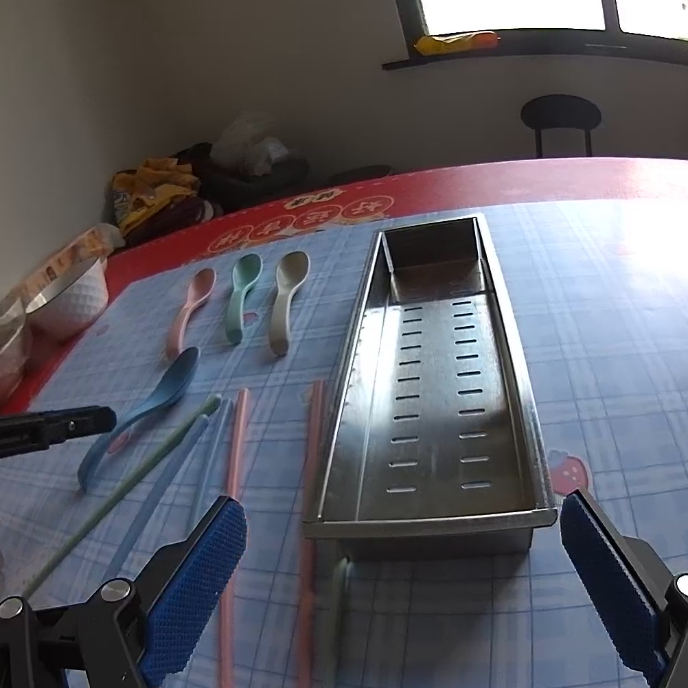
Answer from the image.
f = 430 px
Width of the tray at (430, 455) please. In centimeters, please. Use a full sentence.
Measured across, the tray at (430, 455) comes to 9.5 cm.
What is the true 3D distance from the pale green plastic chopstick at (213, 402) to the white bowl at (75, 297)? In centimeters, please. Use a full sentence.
Measured point to point, the pale green plastic chopstick at (213, 402) and the white bowl at (75, 297) are 38.5 cm apart.
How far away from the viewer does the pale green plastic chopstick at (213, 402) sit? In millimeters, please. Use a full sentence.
The pale green plastic chopstick at (213, 402) has a depth from the camera of 286 mm.
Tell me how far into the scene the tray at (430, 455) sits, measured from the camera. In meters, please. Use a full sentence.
In camera coordinates, the tray at (430, 455) has a depth of 0.222 m.
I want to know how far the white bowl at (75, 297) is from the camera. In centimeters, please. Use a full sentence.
Seen from the camera, the white bowl at (75, 297) lies at a depth of 45.6 cm.
